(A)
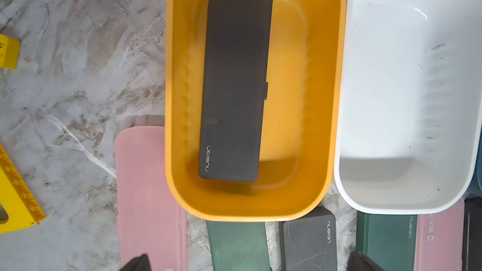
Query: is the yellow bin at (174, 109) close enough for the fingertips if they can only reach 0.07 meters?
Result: No
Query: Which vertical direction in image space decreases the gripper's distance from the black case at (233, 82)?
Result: Up
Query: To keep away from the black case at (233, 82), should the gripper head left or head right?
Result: Right
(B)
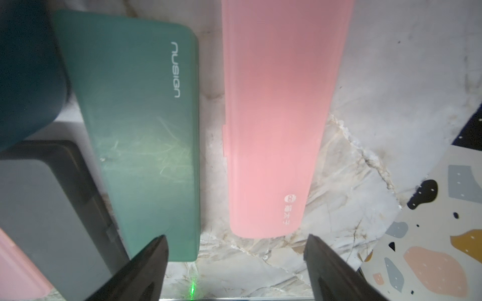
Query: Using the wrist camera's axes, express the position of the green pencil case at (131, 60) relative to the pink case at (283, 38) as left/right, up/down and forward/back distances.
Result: 0.085 meters left, then 0.015 meters down, then 0.006 meters back
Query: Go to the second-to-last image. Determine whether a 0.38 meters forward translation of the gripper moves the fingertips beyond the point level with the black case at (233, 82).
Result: Yes
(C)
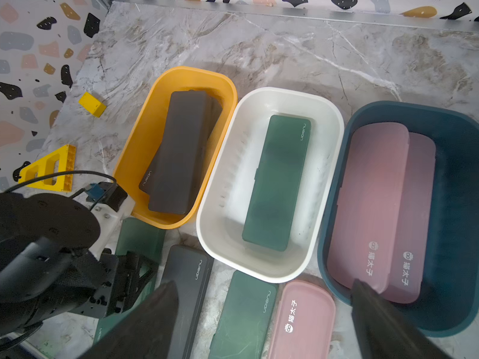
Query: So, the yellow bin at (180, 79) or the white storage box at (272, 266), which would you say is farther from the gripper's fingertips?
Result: The yellow bin
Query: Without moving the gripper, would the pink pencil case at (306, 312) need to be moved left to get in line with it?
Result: Yes
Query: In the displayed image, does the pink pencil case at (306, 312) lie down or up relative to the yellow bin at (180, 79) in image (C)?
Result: Down
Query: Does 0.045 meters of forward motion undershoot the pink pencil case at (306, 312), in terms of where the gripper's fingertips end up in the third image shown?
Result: Yes
